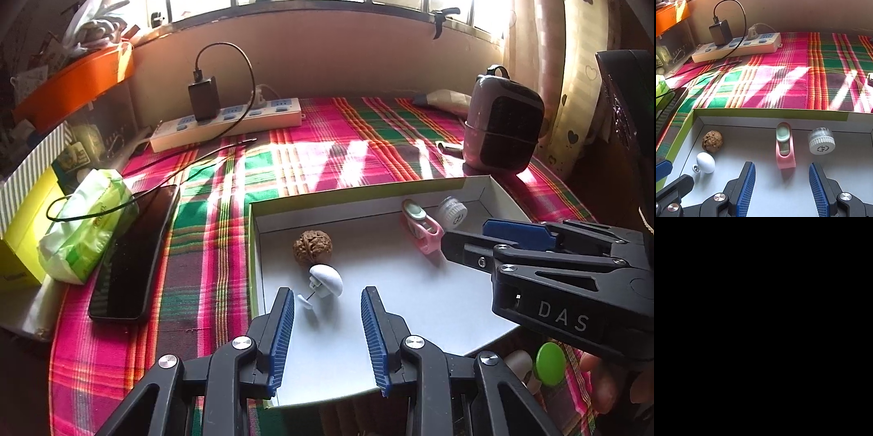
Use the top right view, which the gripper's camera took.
Operator: Quick one: the spot at (x=742, y=43) nearer the lens than the spot at (x=689, y=46)?
Robot: Yes.
Operator: Measure how far the spot at (x=850, y=3) and the spot at (x=710, y=201) are from each other. [metres] Round it. Use a full sentence.
Robot: The real-world distance between the spot at (x=850, y=3) and the spot at (x=710, y=201) is approximately 0.52m.
Operator: Estimate the distance that separates the spot at (x=693, y=94) and the plaid cloth at (x=782, y=80). [metres] Round it. Use a full sentence.
Robot: A straight line from the spot at (x=693, y=94) to the plaid cloth at (x=782, y=80) would be 0.18m long.
Operator: Which of the spot at (x=710, y=201) and the plaid cloth at (x=782, y=80) is at the greater distance from the camera? Use a full sentence.
Robot: As for the spot at (x=710, y=201) and the plaid cloth at (x=782, y=80), the farther away is the plaid cloth at (x=782, y=80).
Operator: Give me the range from the camera to the spot at (x=850, y=3). [metres] Round it. Tell me briefly.
Robot: The spot at (x=850, y=3) is at a depth of 0.34m.
Operator: Order the spot at (x=693, y=94) and the spot at (x=831, y=11) by distance to the camera: which is closest? Use a full sentence.
Robot: Comparing the spot at (x=693, y=94) with the spot at (x=831, y=11), the nearer to the camera is the spot at (x=693, y=94).
Operator: What's the camera depth reading for the spot at (x=834, y=64)? [metres] Round it. Use a full sentence.
Robot: The z-distance from the camera to the spot at (x=834, y=64) is 0.28m.
